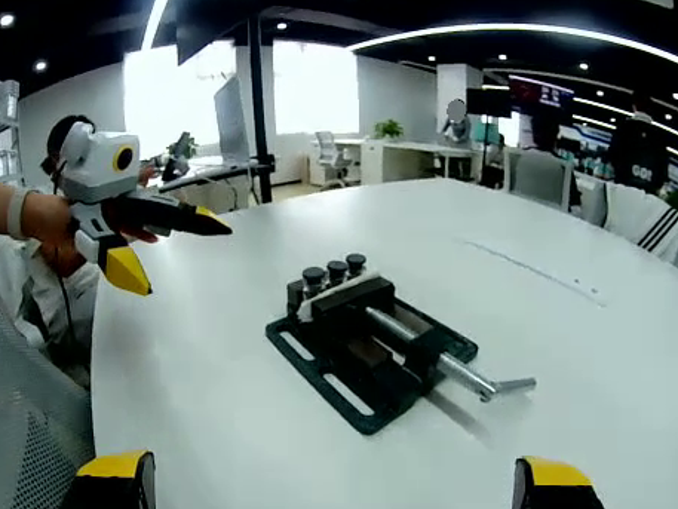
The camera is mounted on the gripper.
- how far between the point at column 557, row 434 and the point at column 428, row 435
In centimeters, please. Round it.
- 11 cm or so.
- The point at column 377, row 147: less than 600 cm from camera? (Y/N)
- Y
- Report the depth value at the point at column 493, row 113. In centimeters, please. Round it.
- Roughly 304 cm.
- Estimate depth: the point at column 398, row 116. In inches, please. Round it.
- 226 in or so.
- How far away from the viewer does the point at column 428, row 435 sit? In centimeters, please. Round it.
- About 18 cm from the camera.
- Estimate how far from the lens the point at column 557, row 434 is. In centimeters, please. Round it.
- Approximately 17 cm.
